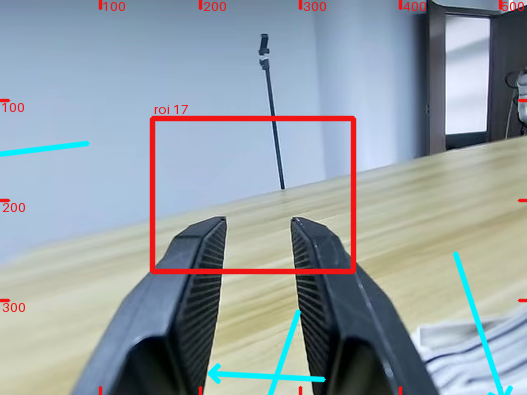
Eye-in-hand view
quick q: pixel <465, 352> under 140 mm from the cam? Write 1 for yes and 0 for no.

0

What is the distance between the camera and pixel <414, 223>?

448 mm

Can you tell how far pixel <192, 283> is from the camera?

61 mm

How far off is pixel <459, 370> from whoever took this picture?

190 mm

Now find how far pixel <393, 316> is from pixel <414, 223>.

459 mm

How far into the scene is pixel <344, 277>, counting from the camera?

62 mm

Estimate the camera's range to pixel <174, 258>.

67 mm

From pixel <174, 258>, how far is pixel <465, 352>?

253 mm

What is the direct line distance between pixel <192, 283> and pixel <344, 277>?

37 mm

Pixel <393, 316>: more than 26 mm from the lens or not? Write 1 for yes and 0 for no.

1

